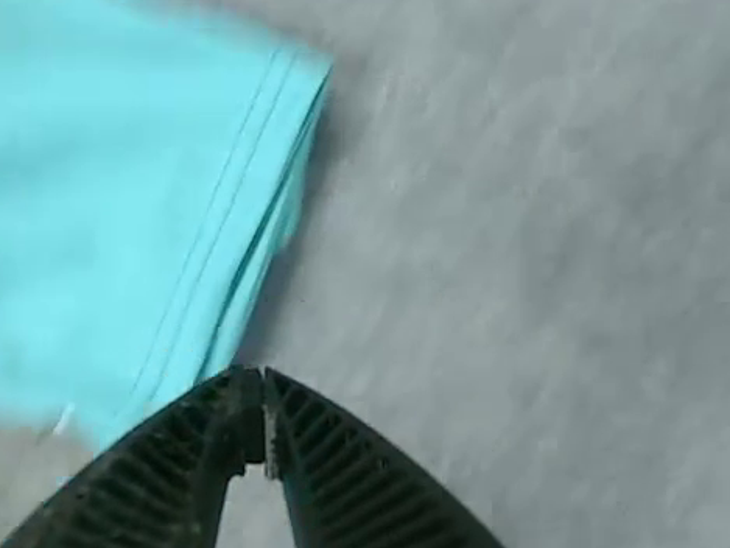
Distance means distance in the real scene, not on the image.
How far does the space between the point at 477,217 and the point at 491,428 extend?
8.6 centimetres

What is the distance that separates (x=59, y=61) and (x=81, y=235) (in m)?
0.06

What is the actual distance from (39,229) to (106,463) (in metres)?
0.17

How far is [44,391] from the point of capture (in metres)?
0.25

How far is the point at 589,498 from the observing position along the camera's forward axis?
0.30 m

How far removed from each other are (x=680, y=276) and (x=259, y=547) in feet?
0.66

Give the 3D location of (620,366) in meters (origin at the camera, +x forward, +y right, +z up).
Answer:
(0.295, 0.103, -0.038)

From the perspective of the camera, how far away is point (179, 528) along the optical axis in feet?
0.30

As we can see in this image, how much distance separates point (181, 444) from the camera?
0.11 m

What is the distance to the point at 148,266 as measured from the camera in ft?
0.83

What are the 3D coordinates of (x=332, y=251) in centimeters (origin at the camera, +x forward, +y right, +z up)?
(26.8, -1.2, 0.9)

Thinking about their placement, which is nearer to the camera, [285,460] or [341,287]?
[285,460]

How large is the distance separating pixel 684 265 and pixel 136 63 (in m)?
0.22

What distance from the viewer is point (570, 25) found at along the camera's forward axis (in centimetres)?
27.2

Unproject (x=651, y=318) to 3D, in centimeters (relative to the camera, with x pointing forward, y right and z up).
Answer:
(29.4, 11.4, -1.8)

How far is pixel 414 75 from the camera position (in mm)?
264

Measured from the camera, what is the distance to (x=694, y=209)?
0.960ft

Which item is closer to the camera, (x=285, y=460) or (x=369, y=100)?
(x=285, y=460)

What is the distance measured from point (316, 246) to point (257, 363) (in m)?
0.05

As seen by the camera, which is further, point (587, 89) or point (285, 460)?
point (587, 89)

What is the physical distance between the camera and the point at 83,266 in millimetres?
249
